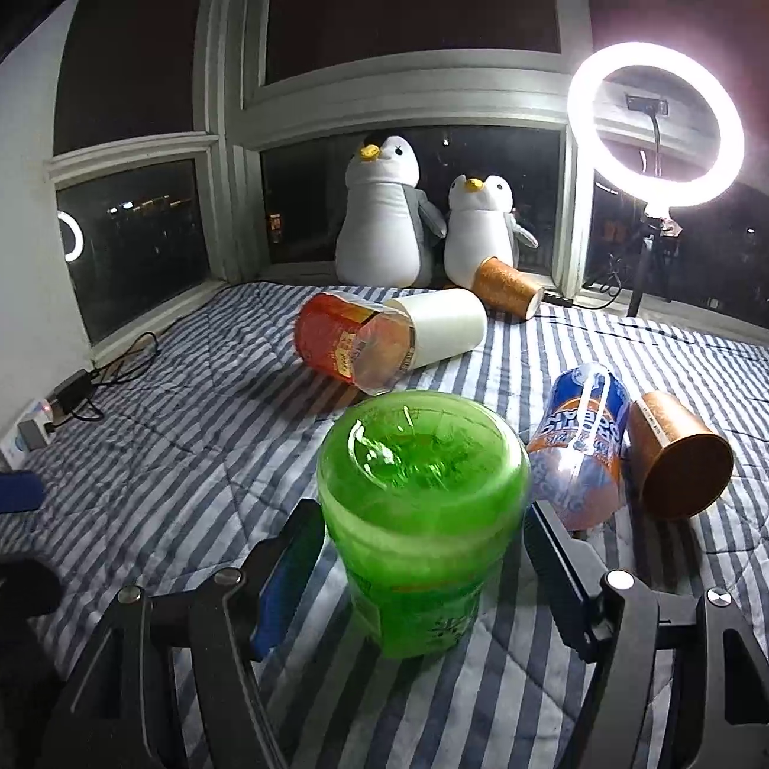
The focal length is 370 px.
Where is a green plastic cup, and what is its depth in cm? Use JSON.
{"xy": [422, 476], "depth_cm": 9.9}
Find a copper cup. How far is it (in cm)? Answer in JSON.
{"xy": [681, 465], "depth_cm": 20.1}
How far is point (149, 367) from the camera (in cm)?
41.1
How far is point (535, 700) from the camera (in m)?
0.129
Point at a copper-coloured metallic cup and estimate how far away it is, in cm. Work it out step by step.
Location: (501, 287)
Edges: (475, 273), (539, 305)
Size in the image = √((539 − 475)² + (305 − 273)²) = 72 px
True size ≈ 9.6 cm
Depth = focal length × true size ÷ size in the image = 370 × 9.6 ÷ 72 = 49.3 cm
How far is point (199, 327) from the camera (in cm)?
51.0
